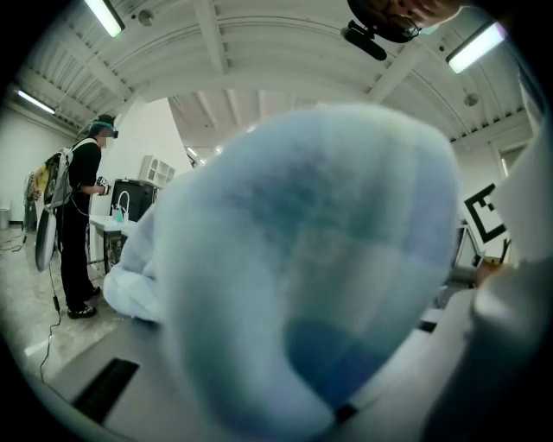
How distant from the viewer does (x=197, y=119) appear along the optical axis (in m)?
4.88

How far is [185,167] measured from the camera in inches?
154.51

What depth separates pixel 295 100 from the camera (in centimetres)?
388.8

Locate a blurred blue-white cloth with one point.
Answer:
[310,284]

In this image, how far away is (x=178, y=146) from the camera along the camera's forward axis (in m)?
3.26

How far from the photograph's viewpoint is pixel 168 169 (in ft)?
9.83

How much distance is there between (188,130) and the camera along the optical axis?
529.9 centimetres

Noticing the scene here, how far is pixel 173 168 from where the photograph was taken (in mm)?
3248

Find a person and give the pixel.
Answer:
(81, 216)

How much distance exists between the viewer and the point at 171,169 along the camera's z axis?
3.17m
